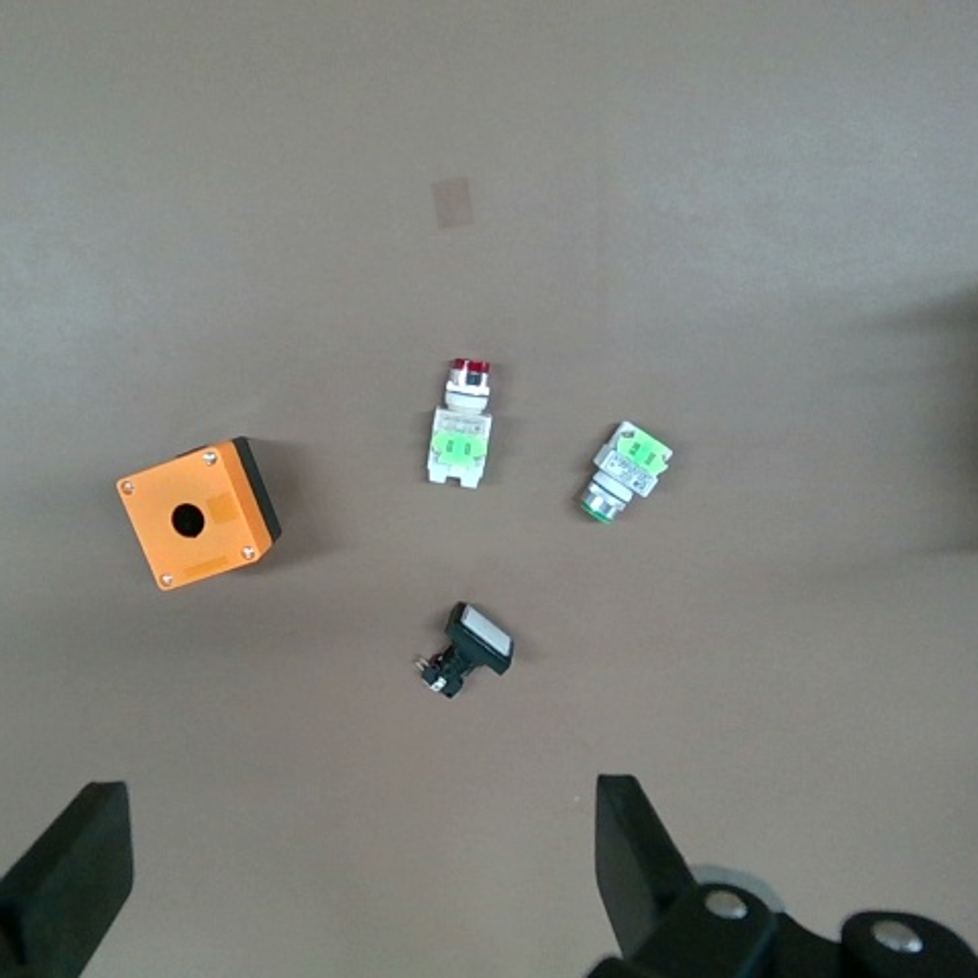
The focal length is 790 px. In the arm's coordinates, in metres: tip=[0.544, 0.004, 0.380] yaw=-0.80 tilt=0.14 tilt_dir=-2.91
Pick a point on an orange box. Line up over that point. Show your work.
Orange box: pixel (200, 510)
Going straight down, the gripper lands at: (442, 476)
Error right in the picture ≈ -0.152 m
Error up in the picture ≈ -0.014 m
Picture right, in the arm's axes = (cos(yaw), sin(yaw)) = (cos(-0.80), sin(-0.80)) = (0.697, -0.717)
Picture up, in the arm's axes = (-sin(yaw), cos(yaw)) = (0.717, 0.697)
Move = error right · picture right + error up · picture up = -0.152 · (0.697, -0.717) + (-0.014) · (0.717, 0.697) = (-0.116, 0.099) m
New position = tip + move = (0.544, 0.004) + (-0.116, 0.099) = (0.428, 0.103) m
Length of the move = √((-0.116)² + 0.099²) = 0.153 m
Lined up before moving (within 0.02 m)? 0.153 ≥ 0.02, so no
